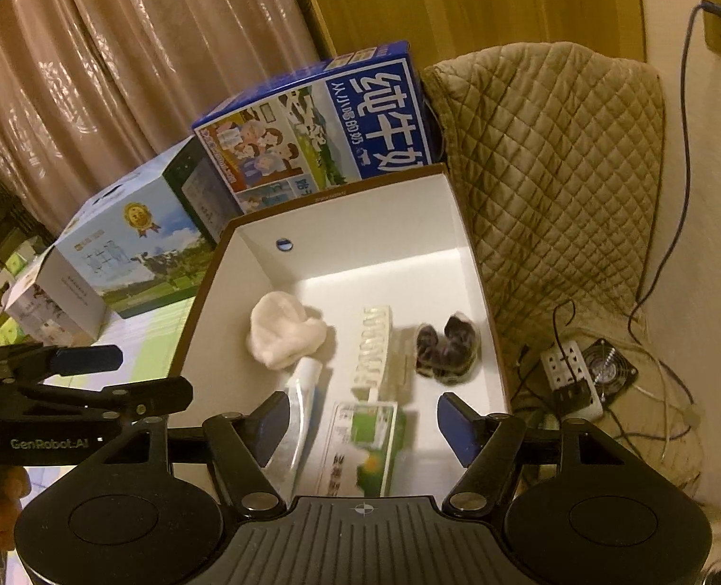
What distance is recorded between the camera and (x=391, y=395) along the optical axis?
292 mm

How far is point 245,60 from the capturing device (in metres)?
1.031

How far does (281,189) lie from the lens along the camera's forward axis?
0.450 m

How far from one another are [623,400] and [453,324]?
18.42 inches

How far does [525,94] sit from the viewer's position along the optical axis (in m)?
0.382

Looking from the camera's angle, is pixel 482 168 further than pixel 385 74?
Yes

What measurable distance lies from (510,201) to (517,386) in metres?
0.330

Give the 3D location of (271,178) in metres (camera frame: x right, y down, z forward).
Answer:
(-0.115, -0.149, 0.438)

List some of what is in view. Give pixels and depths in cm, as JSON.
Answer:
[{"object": "cream ribbed pack", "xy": [374, 351], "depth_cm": 29.9}, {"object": "quilted cover", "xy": [554, 175], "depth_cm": 45.6}, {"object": "blue milk carton box", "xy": [327, 124], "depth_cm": 37.2}, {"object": "open white cardboard box", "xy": [355, 236], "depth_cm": 40.0}, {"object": "green-and-white carton", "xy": [369, 443], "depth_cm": 25.7}, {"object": "cow-picture box", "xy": [131, 251], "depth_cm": 44.5}]

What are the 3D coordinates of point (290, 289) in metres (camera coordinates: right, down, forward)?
(-0.089, -0.005, 0.449)

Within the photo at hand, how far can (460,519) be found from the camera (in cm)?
5.1

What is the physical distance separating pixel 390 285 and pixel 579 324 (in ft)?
1.434

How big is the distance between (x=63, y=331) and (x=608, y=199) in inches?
39.13

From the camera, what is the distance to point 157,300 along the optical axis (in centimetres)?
52.1

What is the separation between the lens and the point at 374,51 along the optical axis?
1.119 ft

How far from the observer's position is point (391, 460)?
0.246 m

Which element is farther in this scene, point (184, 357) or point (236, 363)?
point (236, 363)

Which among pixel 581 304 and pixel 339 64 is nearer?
pixel 339 64
